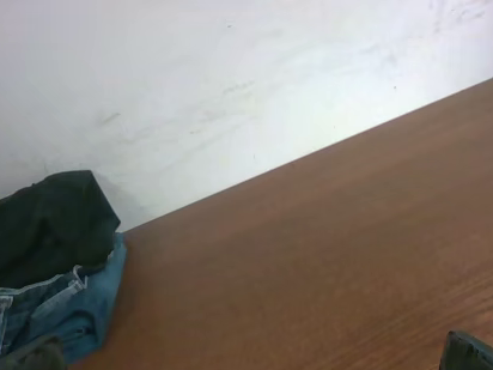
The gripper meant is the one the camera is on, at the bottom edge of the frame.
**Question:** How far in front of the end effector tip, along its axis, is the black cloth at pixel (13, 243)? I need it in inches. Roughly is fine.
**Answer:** 12 in

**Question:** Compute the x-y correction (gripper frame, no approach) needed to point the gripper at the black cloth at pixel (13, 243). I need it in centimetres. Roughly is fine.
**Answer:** Left by 27 cm, down by 15 cm

